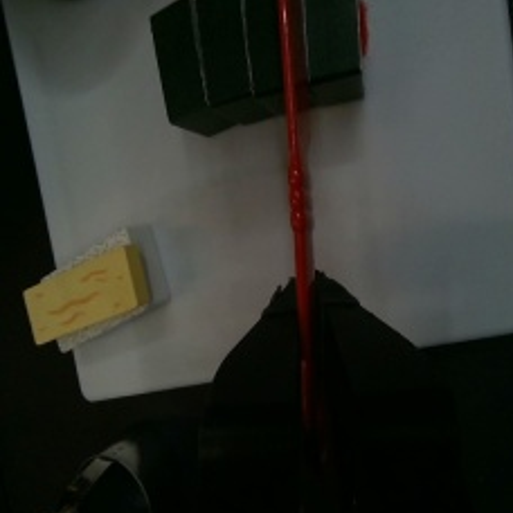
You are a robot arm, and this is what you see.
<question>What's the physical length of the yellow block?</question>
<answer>0.066 meters</answer>
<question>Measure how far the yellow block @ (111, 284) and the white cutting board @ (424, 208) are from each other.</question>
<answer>0.154 meters</answer>
